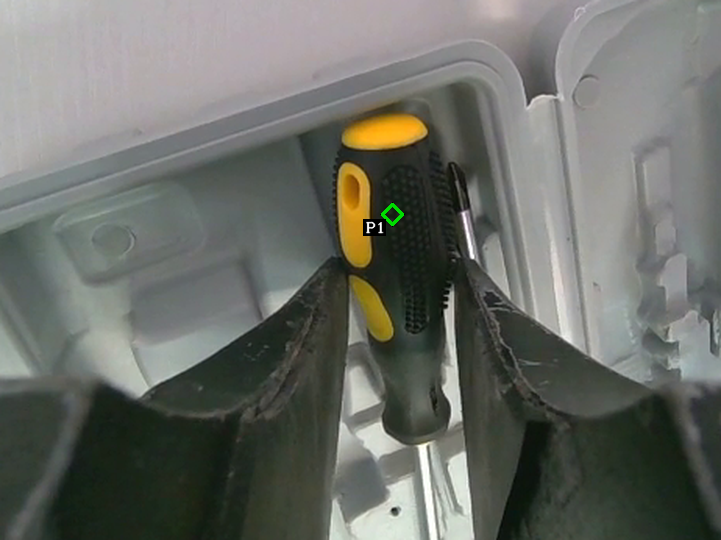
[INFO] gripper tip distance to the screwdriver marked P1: 1in
